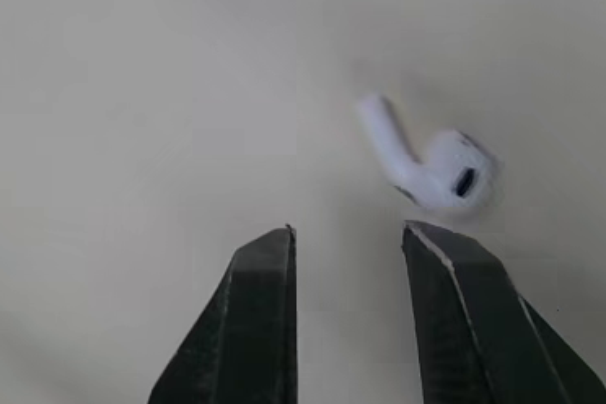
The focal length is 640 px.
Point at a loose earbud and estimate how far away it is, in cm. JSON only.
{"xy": [432, 160], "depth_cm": 12.0}
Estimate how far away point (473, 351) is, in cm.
6.6
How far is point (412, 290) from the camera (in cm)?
9.3
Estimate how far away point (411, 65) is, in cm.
12.1
